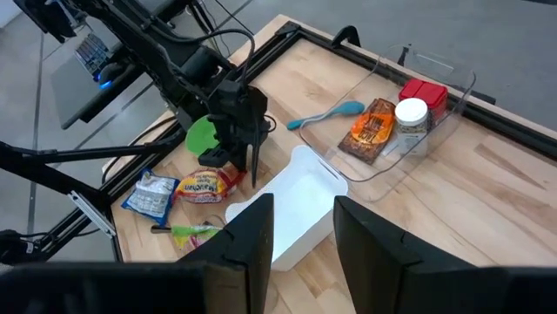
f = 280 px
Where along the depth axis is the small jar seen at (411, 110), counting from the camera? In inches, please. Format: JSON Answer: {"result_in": 16.7}
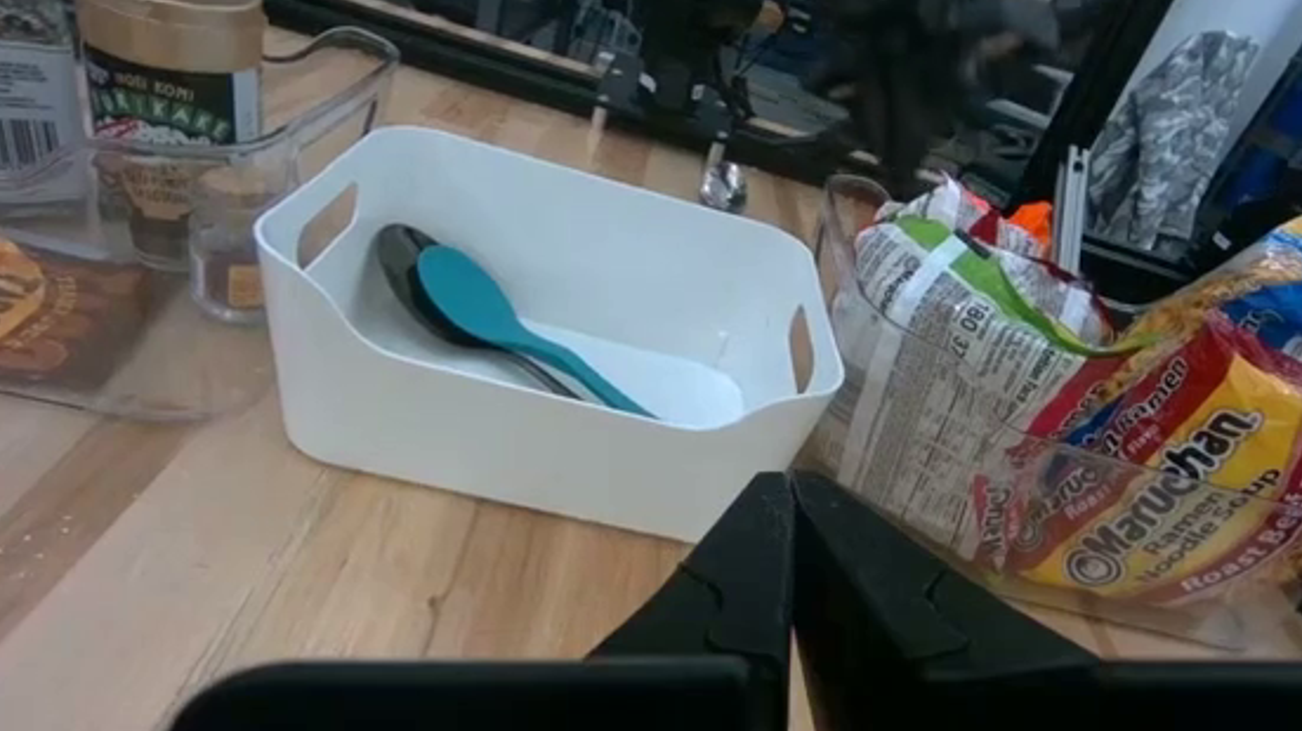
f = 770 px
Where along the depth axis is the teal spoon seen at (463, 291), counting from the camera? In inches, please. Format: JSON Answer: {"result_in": 13.8}
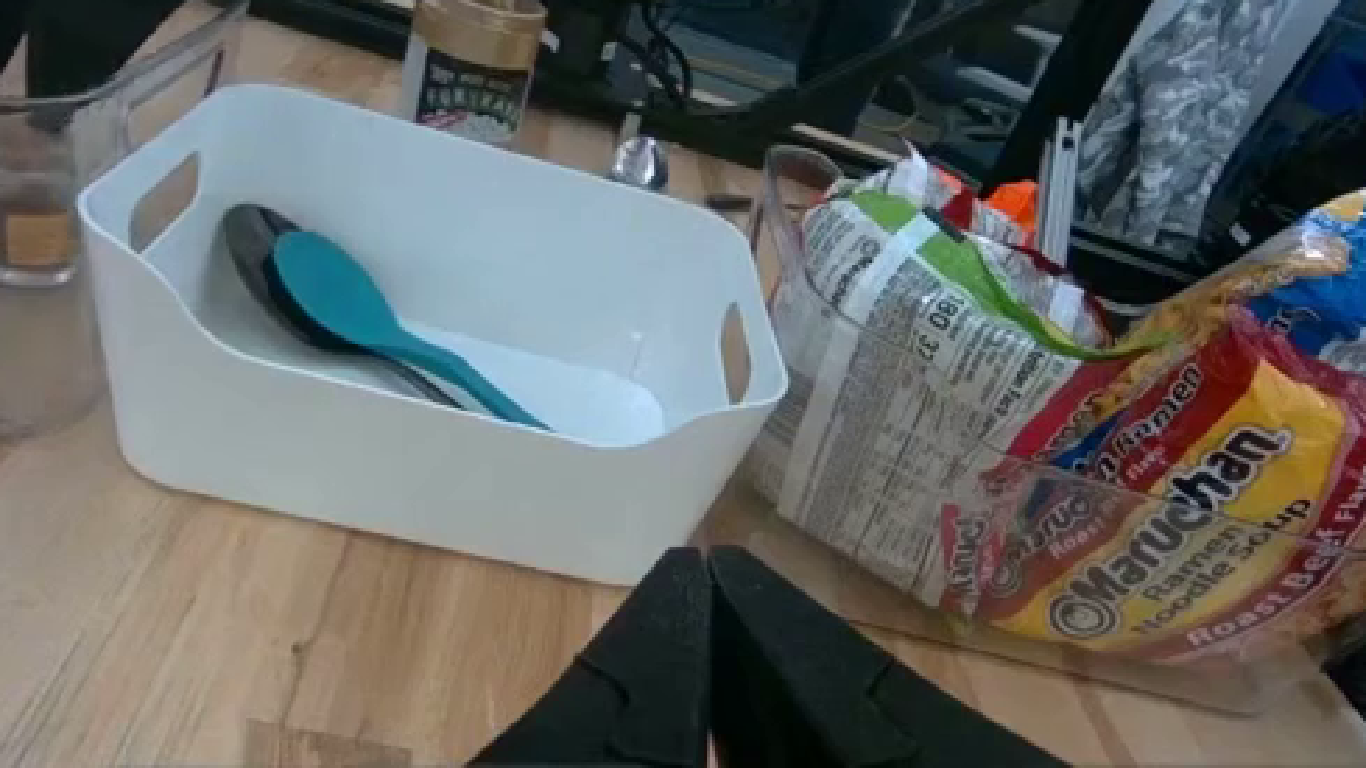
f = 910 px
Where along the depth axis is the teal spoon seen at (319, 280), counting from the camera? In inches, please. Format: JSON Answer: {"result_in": 13.6}
